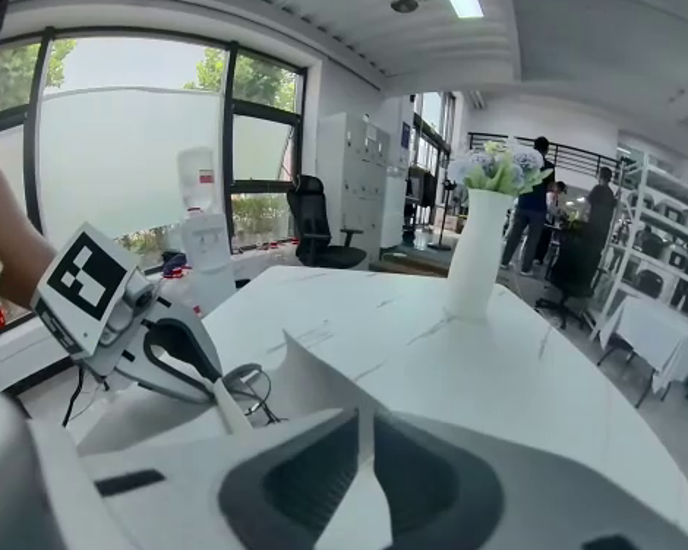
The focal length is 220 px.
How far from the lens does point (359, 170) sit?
8.123 feet

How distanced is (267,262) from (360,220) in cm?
125.0

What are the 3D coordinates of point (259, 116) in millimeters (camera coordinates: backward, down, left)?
(-2141, -1749, 945)

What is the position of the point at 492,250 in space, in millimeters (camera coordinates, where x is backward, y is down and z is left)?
(-327, -48, -252)

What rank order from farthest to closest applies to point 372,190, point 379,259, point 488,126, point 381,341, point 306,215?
1. point 488,126
2. point 379,259
3. point 372,190
4. point 306,215
5. point 381,341

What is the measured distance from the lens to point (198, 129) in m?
1.748

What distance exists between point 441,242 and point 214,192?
342.6 cm

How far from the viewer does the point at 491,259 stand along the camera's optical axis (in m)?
0.331

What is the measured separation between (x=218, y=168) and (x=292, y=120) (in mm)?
1097

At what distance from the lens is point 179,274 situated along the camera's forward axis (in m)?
1.421

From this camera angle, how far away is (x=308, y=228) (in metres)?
2.030

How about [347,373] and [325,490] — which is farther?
[347,373]

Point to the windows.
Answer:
(133, 123)

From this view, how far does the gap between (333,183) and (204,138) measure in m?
1.391

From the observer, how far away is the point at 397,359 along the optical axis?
275 mm

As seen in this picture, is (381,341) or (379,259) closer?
(381,341)

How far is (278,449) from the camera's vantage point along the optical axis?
0.194 feet

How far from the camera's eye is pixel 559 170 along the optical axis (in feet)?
13.828
